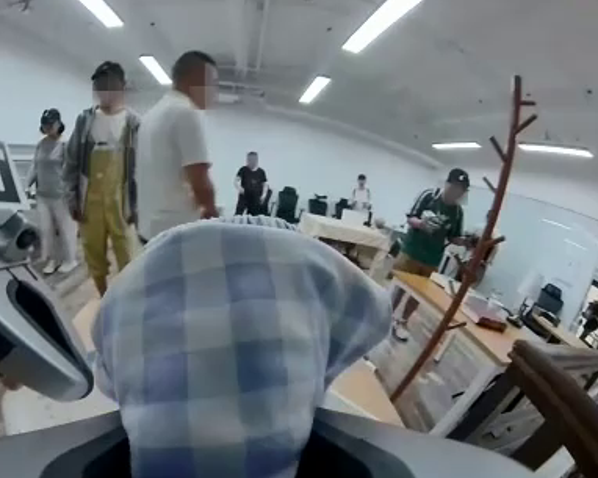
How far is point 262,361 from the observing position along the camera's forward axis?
0.069 meters

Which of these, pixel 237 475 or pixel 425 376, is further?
pixel 425 376

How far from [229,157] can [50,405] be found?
5.360m

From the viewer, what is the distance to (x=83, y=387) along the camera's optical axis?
0.293 ft

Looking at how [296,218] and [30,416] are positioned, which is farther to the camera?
[296,218]

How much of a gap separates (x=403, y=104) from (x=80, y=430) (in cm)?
602.1

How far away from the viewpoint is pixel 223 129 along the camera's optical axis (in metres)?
4.859

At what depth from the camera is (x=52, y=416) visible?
0.177 m

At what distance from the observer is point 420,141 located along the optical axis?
5313 mm

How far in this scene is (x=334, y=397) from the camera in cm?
21.4

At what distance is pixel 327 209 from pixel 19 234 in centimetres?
557.0

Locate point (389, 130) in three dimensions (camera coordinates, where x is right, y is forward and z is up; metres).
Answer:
(2.006, 5.229, 2.346)

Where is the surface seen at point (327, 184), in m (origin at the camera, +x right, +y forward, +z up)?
(0.647, 5.409, 1.197)

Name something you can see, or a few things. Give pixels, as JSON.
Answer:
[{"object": "cloth", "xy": [218, 386]}]

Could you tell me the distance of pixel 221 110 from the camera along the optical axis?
15.596 ft

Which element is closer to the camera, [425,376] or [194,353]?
[194,353]

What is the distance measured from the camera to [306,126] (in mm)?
5070

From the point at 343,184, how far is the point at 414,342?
3808 millimetres
